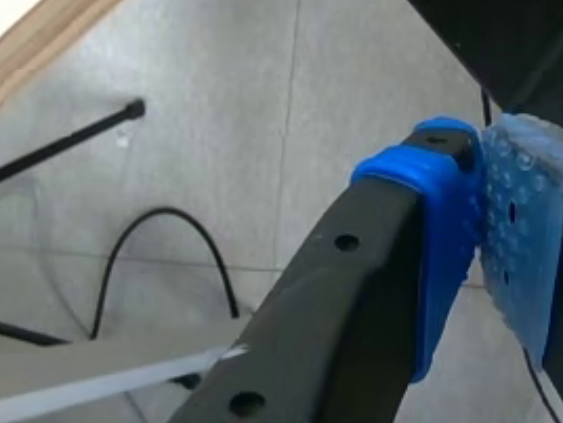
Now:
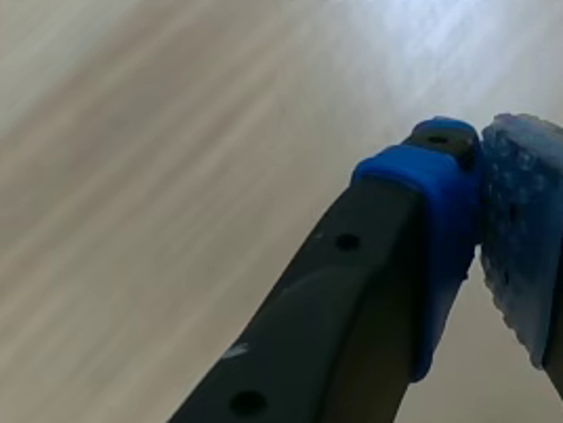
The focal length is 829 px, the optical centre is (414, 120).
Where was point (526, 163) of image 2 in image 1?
on the gripper
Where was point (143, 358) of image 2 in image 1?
out of view
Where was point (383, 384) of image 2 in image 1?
on the gripper
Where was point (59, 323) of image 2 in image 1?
out of view
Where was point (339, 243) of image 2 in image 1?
on the gripper
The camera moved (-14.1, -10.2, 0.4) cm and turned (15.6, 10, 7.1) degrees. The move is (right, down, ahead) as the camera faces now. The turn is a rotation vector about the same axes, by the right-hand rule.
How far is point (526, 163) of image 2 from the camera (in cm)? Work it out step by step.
Same point in image 1: it moves with the camera, so can't triangulate
Depth ≈ 12.1 cm
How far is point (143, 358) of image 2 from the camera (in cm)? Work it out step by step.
Same point in image 1: out of view, so can't triangulate
Depth ≈ 16.7 cm
